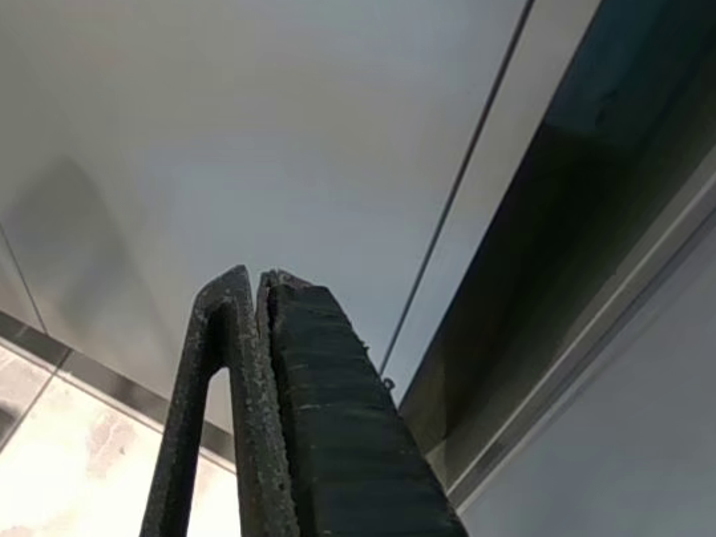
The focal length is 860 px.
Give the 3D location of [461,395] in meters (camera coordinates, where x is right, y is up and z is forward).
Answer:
(0.065, -0.084, 0.576)

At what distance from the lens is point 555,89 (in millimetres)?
338

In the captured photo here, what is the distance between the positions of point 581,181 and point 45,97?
11.07 inches

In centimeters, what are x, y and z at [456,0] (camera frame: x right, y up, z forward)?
(3.2, 9.3, 31.8)

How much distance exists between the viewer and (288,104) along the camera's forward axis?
393 millimetres

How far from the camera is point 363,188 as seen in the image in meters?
0.422

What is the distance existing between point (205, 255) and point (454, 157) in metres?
0.209

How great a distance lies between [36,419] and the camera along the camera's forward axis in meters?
0.863

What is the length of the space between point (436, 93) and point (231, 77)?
9.6 cm

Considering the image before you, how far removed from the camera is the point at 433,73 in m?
0.349

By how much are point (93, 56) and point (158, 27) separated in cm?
5.5

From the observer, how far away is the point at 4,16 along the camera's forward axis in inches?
16.51

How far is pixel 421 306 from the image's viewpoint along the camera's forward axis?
486 millimetres

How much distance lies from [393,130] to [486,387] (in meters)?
0.217

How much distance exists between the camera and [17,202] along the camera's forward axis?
589 mm

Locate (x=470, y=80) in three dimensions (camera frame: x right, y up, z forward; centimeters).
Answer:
(4.1, 7.1, 34.6)

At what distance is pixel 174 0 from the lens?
14.44 inches
